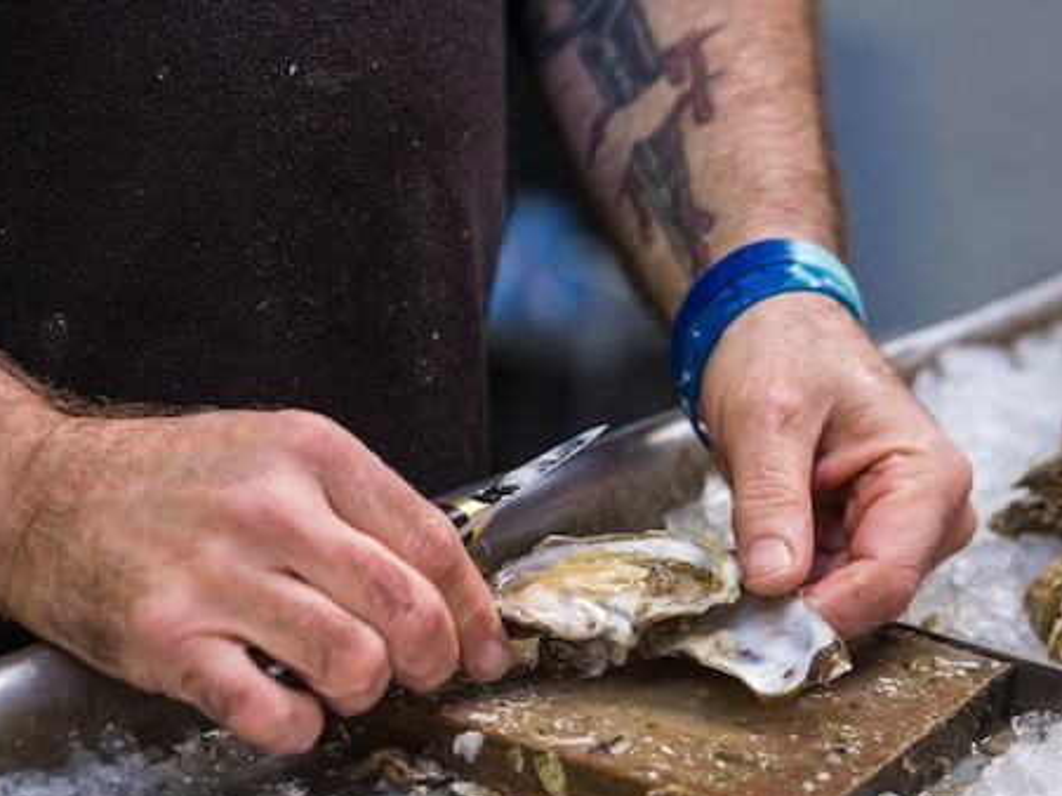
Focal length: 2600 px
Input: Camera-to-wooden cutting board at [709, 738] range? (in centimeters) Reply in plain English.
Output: The depth is 72.4 centimetres.
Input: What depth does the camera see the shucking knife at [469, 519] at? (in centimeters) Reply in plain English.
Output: Approximately 77.8 centimetres.
